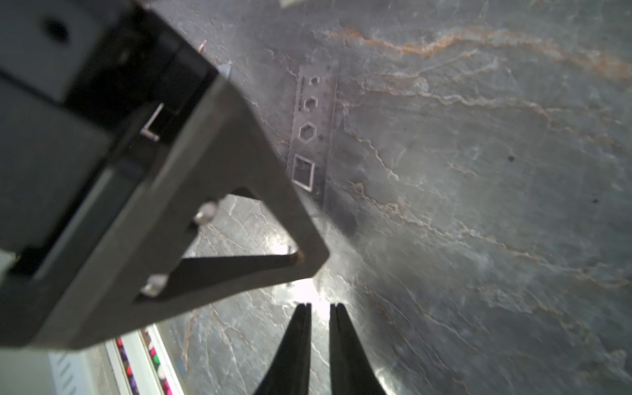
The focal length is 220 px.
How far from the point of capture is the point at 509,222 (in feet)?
0.359

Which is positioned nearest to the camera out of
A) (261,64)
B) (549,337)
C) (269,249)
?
(549,337)

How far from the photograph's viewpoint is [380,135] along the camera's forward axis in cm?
13.9

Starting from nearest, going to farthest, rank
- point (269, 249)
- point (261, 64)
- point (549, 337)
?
1. point (549, 337)
2. point (269, 249)
3. point (261, 64)

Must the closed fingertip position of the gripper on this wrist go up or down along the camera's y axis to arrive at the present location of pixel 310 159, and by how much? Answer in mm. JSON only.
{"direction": "up", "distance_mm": 72}

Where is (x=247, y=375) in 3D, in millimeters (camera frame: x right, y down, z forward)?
(-45, 110, 142)

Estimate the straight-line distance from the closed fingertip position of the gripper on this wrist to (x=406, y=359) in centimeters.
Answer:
5.8

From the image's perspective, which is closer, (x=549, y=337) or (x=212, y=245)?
(x=549, y=337)

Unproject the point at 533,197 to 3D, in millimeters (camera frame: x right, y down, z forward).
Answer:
(105, 3, 108)

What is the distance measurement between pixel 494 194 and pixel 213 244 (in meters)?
0.183

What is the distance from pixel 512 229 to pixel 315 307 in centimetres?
11.1

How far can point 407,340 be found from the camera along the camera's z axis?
0.379 ft

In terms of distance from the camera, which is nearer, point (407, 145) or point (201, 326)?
point (407, 145)

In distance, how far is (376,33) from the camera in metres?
0.153

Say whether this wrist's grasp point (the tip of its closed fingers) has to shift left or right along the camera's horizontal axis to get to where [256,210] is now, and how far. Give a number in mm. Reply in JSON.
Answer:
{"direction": "left", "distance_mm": 44}

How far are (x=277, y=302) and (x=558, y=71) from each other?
0.646 ft

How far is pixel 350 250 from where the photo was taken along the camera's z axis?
13.3cm

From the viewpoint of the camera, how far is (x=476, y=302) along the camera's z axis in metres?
0.108

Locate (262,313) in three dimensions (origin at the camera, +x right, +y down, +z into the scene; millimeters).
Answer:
(-36, 74, 146)

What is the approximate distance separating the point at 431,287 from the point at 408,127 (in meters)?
0.086

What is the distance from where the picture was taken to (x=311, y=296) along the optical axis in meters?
0.137

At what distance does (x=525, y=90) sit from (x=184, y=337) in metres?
0.262

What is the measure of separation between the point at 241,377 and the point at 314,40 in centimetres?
22.7

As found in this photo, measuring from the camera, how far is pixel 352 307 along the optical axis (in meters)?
0.128

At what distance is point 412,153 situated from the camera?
0.131m

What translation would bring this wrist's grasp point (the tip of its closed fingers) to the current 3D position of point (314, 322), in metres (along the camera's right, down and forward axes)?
(-0.002, 0.022, 0.038)

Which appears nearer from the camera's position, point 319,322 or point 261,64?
point 319,322
